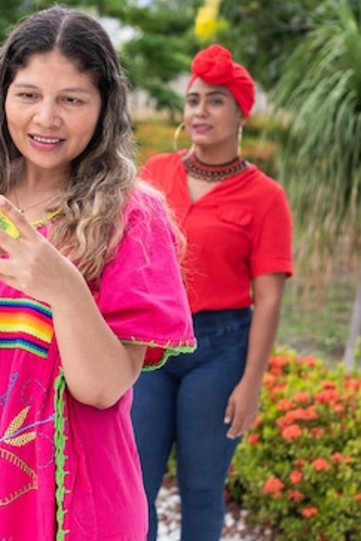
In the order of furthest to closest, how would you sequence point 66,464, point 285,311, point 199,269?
point 285,311, point 199,269, point 66,464

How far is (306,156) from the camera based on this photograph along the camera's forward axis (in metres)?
6.16

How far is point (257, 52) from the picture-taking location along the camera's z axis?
839cm

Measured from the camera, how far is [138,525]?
6.23 feet

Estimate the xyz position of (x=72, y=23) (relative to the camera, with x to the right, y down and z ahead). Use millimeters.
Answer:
(-179, -409, 1859)

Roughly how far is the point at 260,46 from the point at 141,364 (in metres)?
6.78

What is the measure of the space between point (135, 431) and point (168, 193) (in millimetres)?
684

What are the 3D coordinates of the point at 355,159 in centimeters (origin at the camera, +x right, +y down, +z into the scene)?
(92, -58, 597)

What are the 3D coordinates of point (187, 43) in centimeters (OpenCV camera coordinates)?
(11, -328, 1632)

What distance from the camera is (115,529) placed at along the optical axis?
1.84 metres

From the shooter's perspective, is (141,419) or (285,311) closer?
(141,419)

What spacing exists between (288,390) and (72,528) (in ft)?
9.20

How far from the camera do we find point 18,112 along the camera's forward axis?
5.95 ft

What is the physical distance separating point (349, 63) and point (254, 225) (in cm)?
318

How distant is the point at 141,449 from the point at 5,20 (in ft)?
43.7

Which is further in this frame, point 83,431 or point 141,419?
point 141,419

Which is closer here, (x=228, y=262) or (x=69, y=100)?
(x=69, y=100)

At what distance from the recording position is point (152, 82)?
1579cm

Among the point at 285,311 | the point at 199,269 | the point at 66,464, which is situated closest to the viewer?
the point at 66,464

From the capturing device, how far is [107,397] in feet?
5.75

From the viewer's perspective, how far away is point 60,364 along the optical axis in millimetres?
1780

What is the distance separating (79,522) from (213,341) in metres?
1.43

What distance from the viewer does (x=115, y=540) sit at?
72.6 inches
